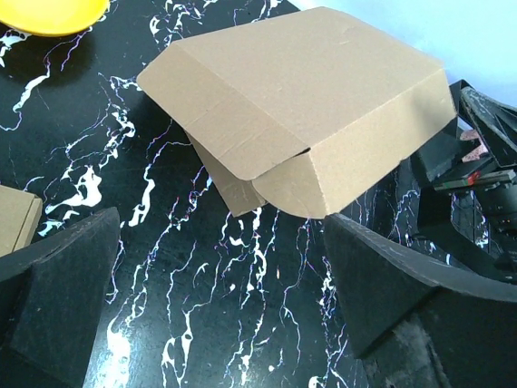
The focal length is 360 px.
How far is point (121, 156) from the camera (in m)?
0.355
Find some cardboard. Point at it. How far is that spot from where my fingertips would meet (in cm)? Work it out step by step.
Where the fingertips would meet: at (223, 219), depth ≈ 14.9 cm
Cardboard: at (300, 107), depth ≈ 30.0 cm
Ahead = object depth - fingertip depth = 30.0 - 14.9 = 15.1 cm
Right of the fingertips ≈ 6.3 cm
Down from the fingertips ≈ -7.6 cm
Distance = √(ahead² + right² + down²) = √(15.1² + 6.3² + (-7.6)²) = 18.0 cm
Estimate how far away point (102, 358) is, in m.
0.294
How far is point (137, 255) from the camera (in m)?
0.332
